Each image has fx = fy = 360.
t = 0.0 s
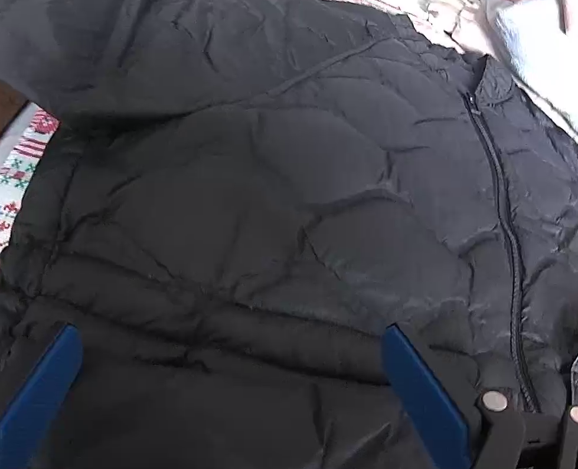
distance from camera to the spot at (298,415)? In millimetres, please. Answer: 136 mm
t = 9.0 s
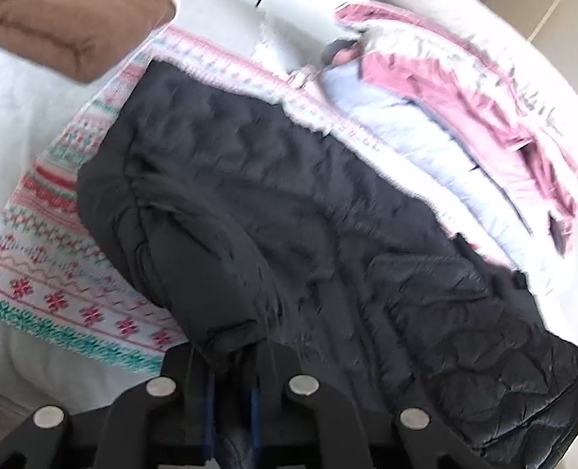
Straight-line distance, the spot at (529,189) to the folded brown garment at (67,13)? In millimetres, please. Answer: 967 mm
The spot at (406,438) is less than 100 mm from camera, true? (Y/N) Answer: Y
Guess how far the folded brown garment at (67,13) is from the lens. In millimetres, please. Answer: 318 mm
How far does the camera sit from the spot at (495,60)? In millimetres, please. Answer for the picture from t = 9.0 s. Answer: 662 mm
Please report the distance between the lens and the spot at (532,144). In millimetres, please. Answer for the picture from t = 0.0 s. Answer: 295 mm
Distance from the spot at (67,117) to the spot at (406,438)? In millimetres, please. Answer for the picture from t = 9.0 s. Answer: 406 mm
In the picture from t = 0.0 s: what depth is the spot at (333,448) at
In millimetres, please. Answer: 132 mm
